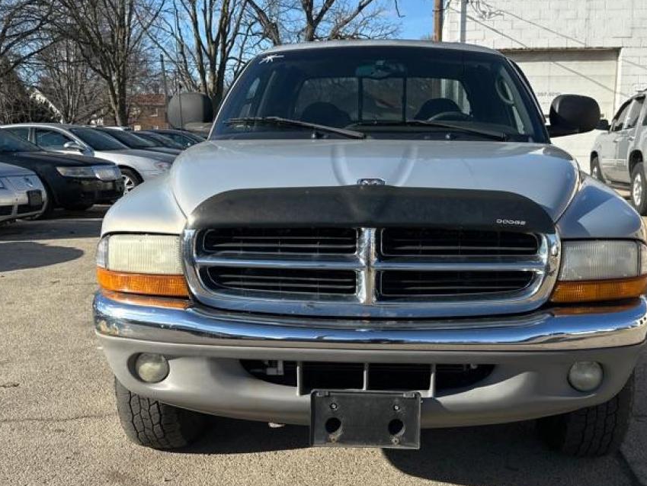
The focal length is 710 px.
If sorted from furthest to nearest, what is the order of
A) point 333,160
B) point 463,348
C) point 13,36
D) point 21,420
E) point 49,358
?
point 13,36 → point 49,358 → point 21,420 → point 333,160 → point 463,348

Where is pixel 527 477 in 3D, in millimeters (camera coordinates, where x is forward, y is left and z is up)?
(2812, -828, -950)

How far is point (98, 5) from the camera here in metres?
31.2

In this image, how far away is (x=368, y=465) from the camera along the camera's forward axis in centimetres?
297

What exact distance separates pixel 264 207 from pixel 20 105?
4302 cm

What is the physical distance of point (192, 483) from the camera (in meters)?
2.84

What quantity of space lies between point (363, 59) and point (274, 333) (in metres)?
2.14

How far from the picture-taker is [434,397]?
2.29 m

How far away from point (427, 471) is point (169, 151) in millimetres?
12583

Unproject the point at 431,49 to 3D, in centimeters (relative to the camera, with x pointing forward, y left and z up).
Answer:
(403, -63, 112)

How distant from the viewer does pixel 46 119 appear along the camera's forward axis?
4817 cm

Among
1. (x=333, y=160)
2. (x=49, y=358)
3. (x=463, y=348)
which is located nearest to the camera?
(x=463, y=348)

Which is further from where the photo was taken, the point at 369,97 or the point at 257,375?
the point at 369,97

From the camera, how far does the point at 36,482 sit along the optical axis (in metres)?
2.87

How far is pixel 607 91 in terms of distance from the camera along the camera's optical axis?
19.0 meters

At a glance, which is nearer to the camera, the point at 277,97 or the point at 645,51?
the point at 277,97

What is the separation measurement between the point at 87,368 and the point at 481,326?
2710 millimetres

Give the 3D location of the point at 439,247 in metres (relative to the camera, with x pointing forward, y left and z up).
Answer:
(2.33, -0.39, -0.02)

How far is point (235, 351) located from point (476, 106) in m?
2.14

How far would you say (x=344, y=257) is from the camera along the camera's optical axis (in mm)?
2329

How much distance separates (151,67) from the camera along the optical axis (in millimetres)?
43942

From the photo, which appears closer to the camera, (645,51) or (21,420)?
(21,420)

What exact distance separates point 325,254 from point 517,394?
0.79m
